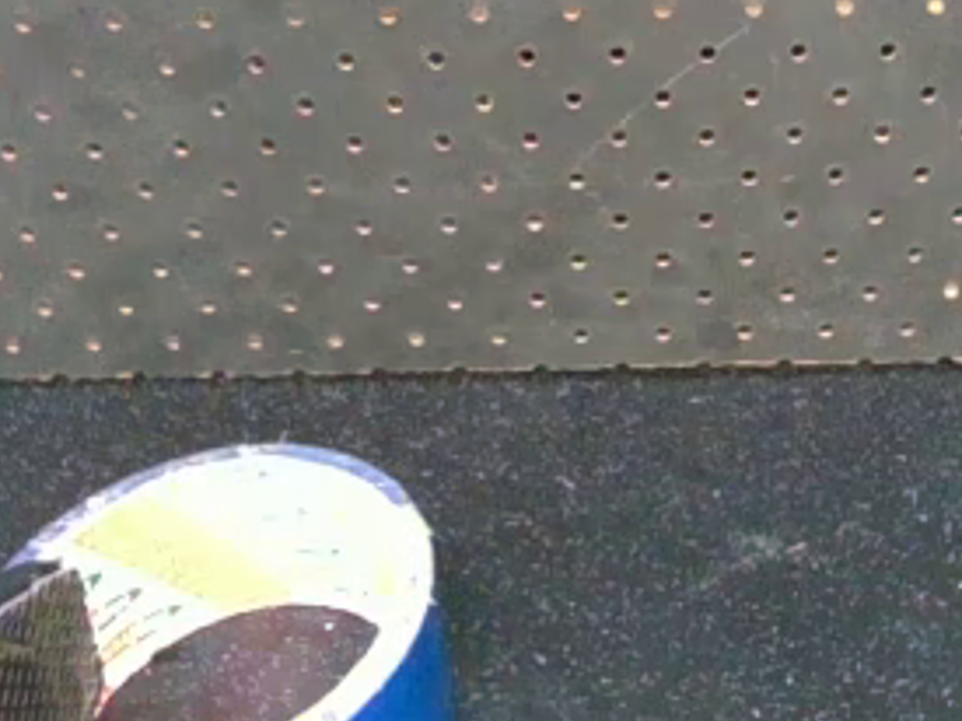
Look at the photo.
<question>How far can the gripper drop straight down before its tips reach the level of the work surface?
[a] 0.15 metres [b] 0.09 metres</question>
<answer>a</answer>
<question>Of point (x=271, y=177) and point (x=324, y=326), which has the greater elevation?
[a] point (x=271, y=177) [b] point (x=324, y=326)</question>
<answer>a</answer>
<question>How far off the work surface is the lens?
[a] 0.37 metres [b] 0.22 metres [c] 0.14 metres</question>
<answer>b</answer>
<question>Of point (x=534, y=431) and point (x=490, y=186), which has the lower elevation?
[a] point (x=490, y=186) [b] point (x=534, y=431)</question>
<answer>b</answer>
